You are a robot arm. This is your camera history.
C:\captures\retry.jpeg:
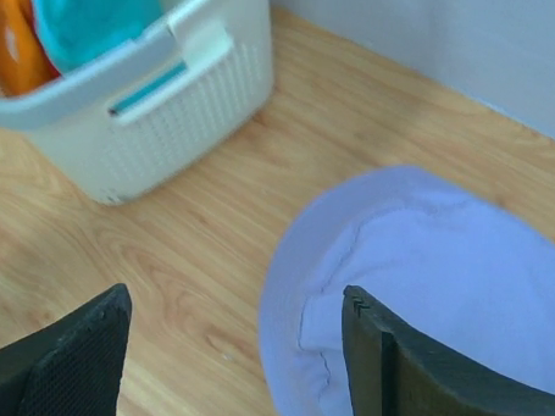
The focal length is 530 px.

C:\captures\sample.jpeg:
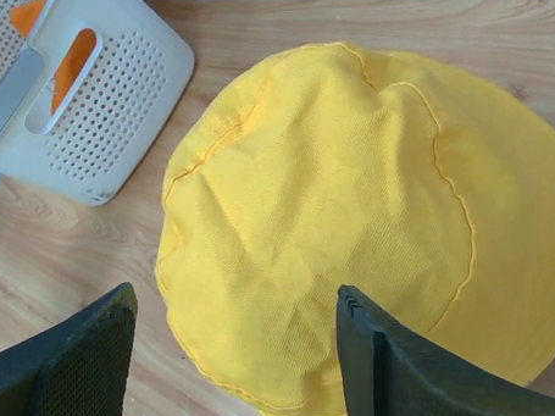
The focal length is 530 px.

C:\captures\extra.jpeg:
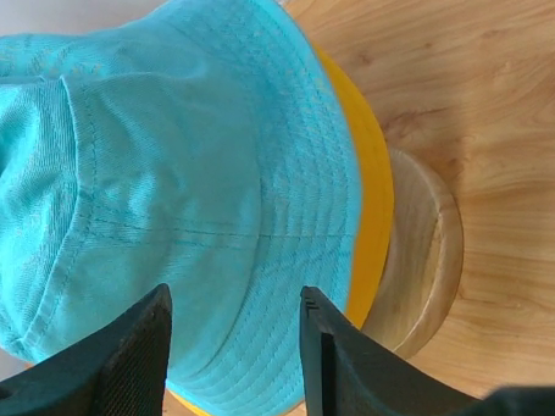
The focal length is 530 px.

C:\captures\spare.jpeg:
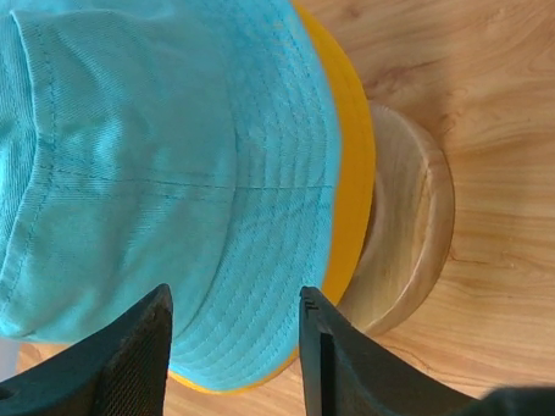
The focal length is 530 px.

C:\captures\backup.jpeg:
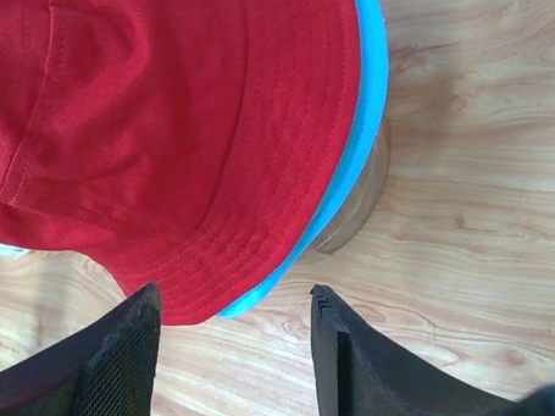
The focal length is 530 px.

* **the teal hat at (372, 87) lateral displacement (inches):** right by 2
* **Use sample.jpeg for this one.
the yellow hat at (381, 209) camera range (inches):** 7
